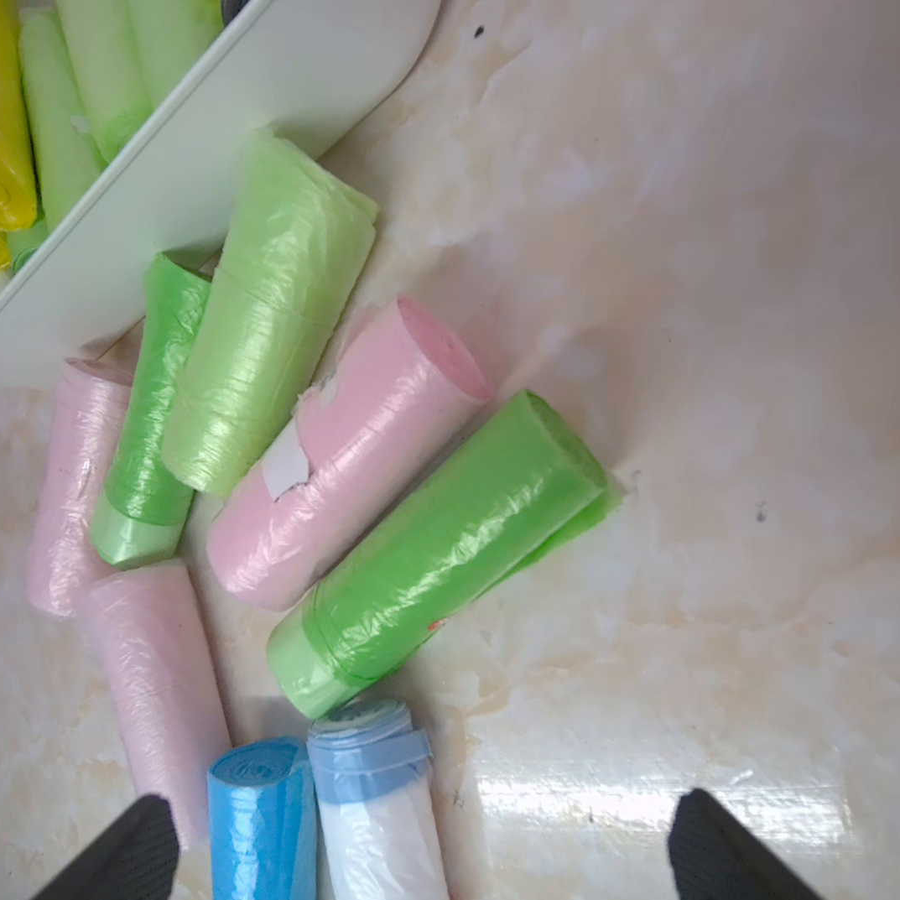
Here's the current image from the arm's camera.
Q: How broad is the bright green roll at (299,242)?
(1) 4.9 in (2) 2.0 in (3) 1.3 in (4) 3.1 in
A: 2
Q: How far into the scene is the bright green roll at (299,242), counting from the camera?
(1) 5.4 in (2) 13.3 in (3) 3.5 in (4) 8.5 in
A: 4
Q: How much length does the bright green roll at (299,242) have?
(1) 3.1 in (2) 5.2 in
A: 2
